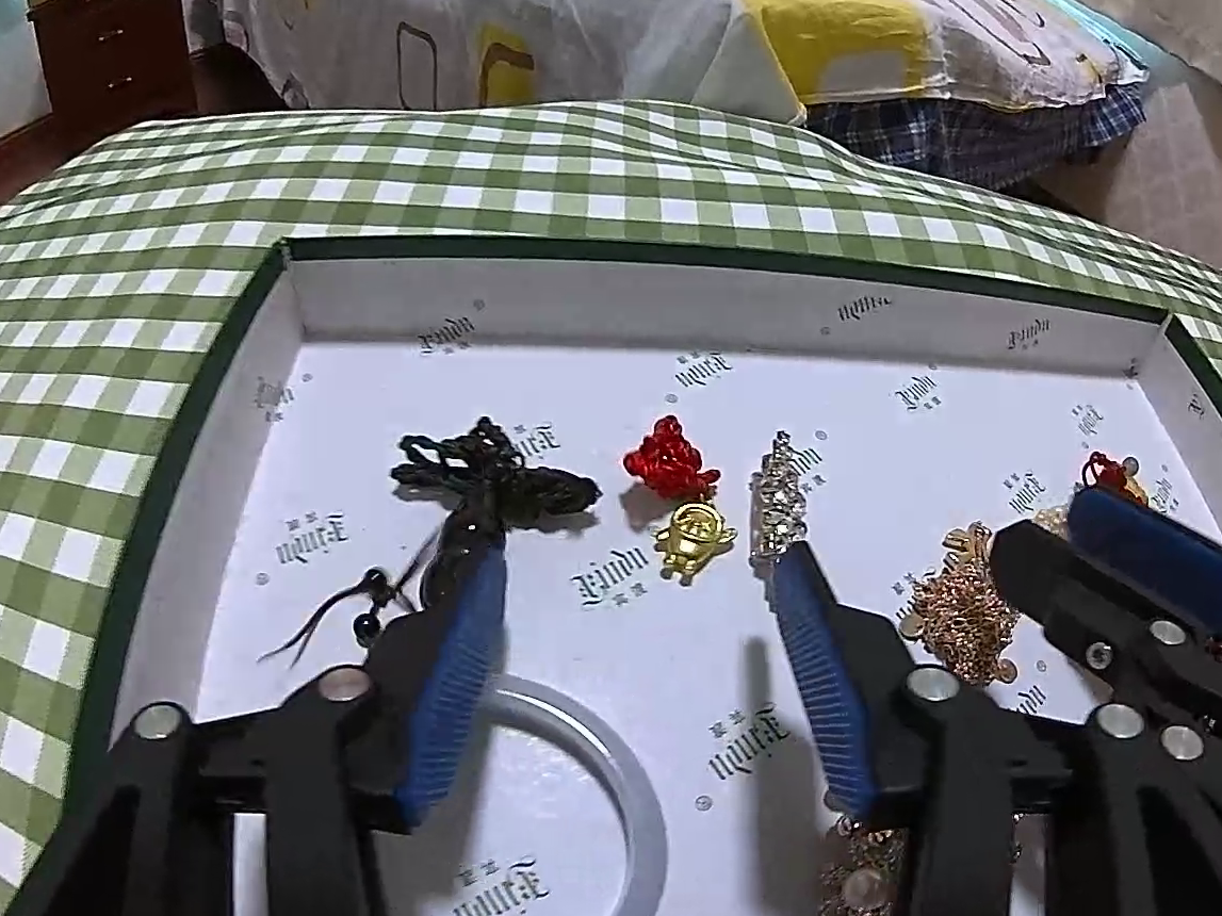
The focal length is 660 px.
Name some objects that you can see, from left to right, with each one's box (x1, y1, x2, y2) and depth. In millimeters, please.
1. black cord necklace: [259, 416, 600, 666]; 142 mm
2. red cord: [623, 415, 720, 502]; 156 mm
3. gold pendant: [655, 502, 737, 585]; 154 mm

